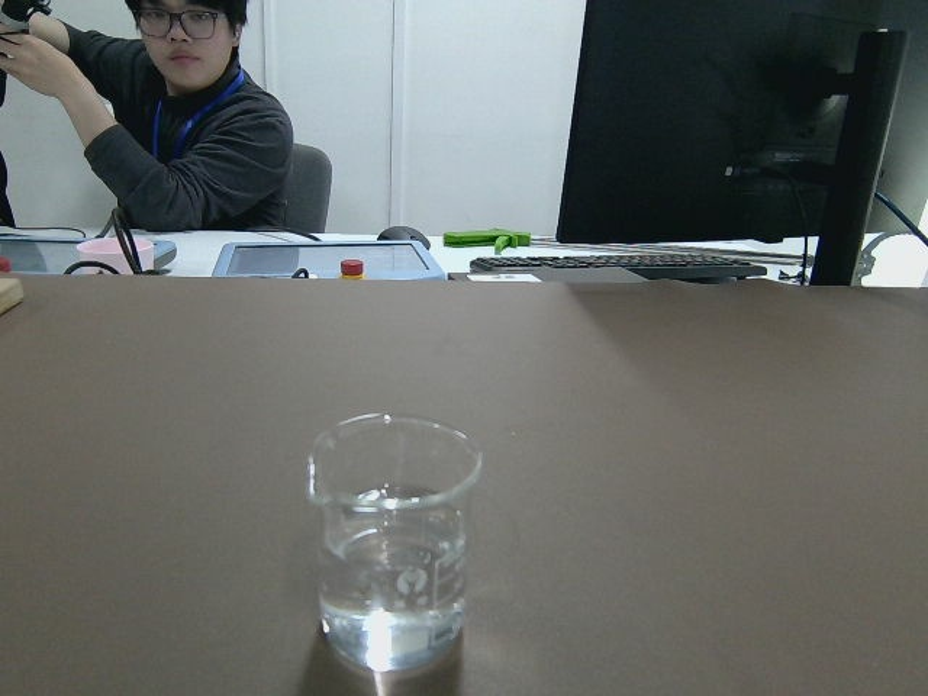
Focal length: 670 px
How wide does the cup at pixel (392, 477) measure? 1.6 in.
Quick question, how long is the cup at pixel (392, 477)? 2.9 in.
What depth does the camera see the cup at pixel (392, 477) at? 8.3 in.
